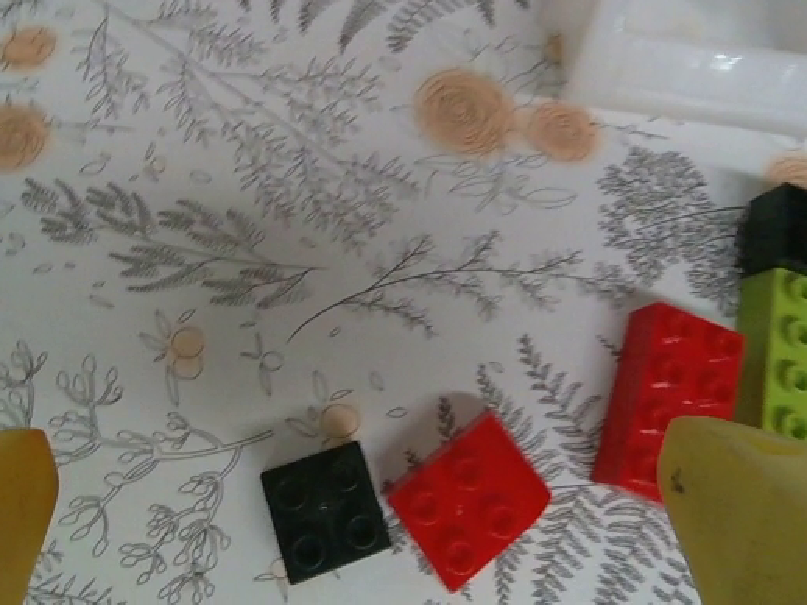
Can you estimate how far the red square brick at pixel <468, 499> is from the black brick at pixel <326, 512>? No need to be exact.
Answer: 4 centimetres
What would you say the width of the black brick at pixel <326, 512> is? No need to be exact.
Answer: 3 centimetres
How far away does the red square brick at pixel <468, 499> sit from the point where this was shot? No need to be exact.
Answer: 18 centimetres
